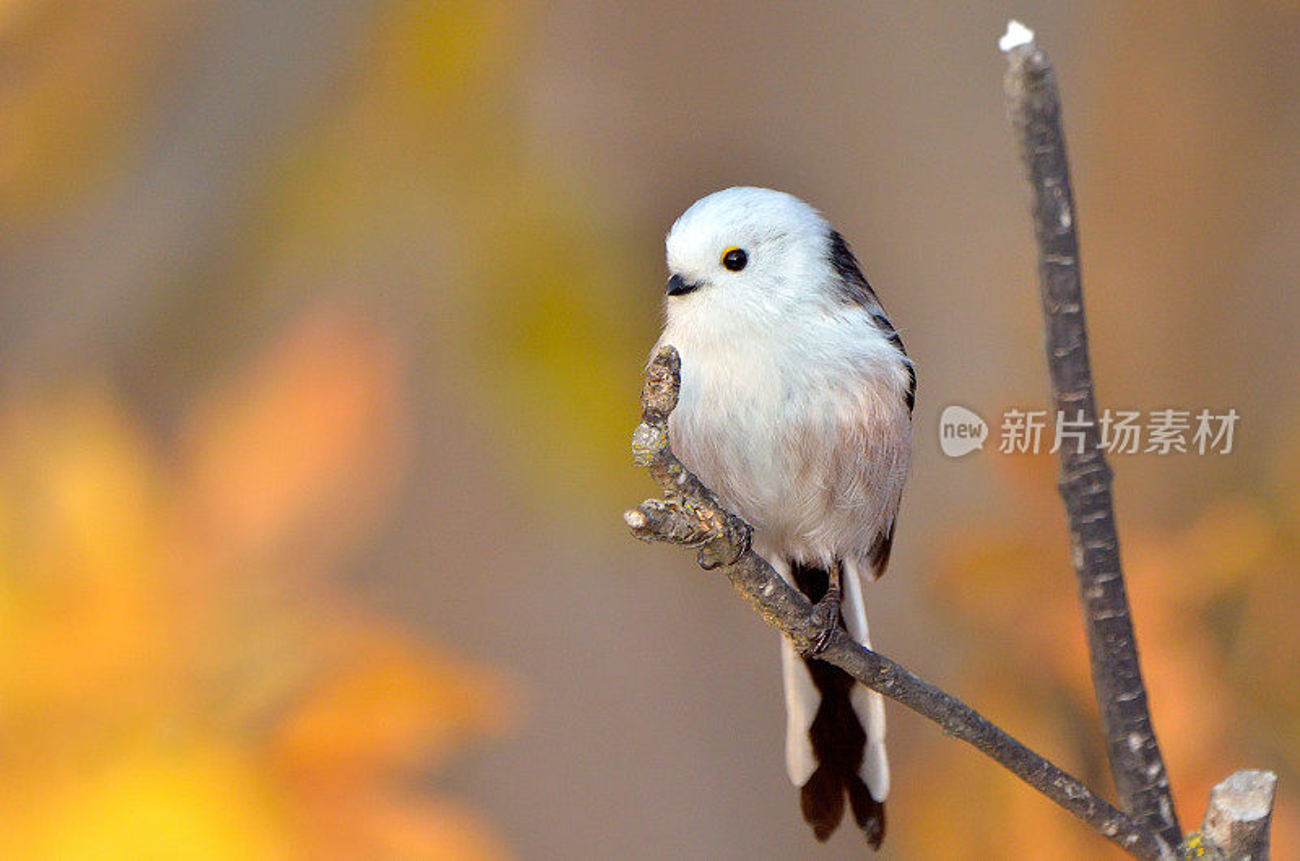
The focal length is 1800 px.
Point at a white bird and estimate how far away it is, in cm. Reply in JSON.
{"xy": [797, 447], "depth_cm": 35.5}
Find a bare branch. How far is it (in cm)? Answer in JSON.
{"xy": [1087, 458], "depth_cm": 31.7}
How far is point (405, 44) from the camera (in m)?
0.471
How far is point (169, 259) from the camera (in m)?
0.466
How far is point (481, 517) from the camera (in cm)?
46.3
